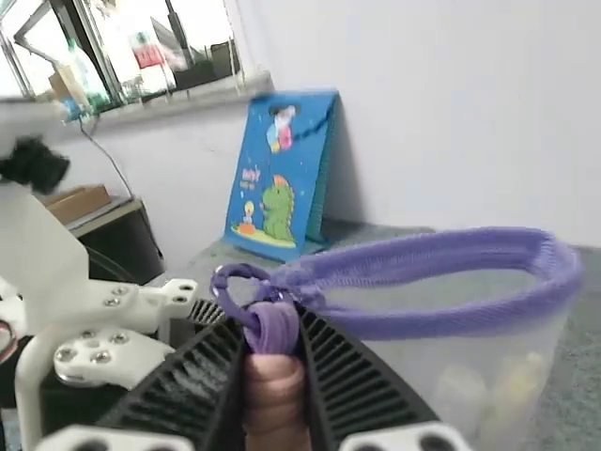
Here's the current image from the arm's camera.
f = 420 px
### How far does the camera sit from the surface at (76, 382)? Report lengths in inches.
About 4.7 inches.

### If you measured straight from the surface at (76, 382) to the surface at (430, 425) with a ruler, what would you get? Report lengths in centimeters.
Roughly 9.9 centimeters.

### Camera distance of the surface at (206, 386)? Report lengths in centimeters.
Close to 8.8 centimeters.

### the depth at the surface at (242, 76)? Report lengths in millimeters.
Roughly 691 millimeters.

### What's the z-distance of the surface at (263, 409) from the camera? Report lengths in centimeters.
Around 9.9 centimeters.

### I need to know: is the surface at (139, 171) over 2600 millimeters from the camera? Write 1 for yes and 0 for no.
0

